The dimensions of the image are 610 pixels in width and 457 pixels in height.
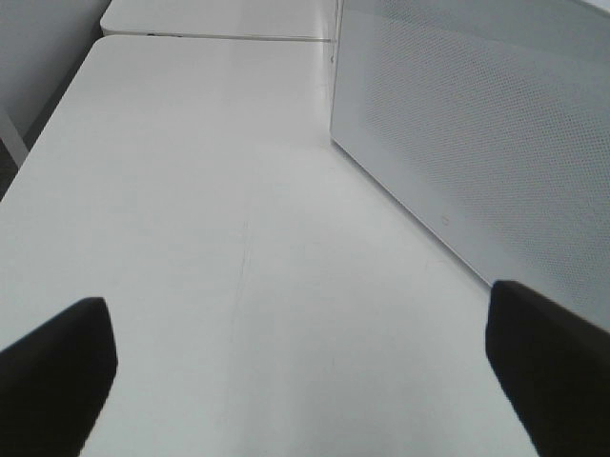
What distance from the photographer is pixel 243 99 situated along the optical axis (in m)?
0.604

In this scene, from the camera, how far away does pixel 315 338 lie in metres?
0.381

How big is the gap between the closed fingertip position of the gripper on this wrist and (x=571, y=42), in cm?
24.8

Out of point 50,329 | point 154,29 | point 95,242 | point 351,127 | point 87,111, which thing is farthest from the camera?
point 154,29

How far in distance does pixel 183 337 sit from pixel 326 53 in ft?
1.514

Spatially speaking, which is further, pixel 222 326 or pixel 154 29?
pixel 154 29

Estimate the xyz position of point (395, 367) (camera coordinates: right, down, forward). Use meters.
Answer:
(0.071, 0.124, 0.365)

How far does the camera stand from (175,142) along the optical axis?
0.547m

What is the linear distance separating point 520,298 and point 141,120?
54.3cm

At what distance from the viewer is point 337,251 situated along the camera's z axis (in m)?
0.441

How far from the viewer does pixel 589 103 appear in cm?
27.5

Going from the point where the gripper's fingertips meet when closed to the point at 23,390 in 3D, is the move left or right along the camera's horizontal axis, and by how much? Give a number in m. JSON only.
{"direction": "left", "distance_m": 0.050}

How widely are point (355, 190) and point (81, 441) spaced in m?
0.409

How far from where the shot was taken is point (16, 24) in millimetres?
596

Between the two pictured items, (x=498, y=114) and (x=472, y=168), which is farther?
(x=472, y=168)

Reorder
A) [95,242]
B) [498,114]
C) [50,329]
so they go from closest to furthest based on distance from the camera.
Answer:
[50,329]
[498,114]
[95,242]

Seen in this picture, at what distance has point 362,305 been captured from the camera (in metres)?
0.402

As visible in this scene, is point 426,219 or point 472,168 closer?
point 472,168

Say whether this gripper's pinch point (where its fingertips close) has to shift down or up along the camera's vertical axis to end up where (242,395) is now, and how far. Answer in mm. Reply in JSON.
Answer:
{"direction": "down", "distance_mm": 107}

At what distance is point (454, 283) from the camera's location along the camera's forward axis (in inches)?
16.44

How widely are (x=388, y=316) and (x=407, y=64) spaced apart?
0.690 feet

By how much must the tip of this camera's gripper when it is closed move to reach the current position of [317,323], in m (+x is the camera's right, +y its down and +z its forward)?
(0.012, 0.064, 0.270)

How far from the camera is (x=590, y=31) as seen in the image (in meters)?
0.259

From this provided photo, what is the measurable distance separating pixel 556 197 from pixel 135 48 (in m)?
0.599

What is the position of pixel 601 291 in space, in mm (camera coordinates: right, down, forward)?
(199, 56, 316)

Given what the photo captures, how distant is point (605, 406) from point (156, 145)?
52.3cm

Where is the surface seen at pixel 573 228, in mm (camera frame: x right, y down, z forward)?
(180, 14, 316)
